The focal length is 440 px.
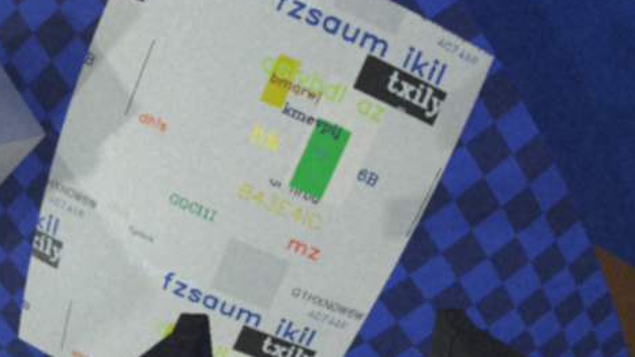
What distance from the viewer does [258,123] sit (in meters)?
0.228

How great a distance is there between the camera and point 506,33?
32.12 inches

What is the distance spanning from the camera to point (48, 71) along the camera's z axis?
0.214 meters

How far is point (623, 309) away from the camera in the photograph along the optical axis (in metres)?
1.164

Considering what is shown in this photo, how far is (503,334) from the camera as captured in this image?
10.38 inches

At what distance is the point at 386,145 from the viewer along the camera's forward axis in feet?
0.767

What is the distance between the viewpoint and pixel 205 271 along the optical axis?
24.3cm

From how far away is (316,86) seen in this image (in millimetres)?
226

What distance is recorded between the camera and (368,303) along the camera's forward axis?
0.252 m
